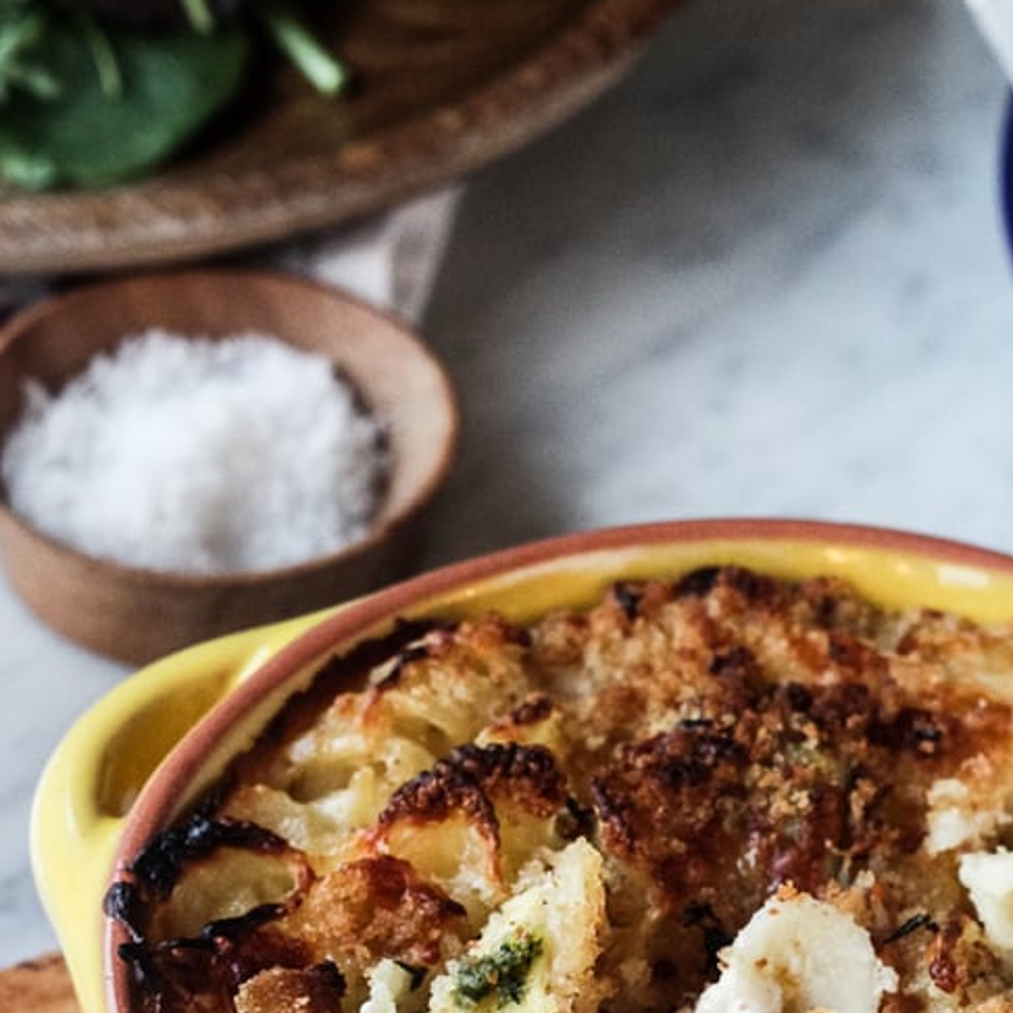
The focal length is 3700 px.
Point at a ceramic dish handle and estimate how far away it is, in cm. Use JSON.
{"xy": [119, 776], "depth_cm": 60.3}
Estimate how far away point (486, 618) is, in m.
0.61
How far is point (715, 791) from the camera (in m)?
0.59
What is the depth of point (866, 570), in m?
0.62
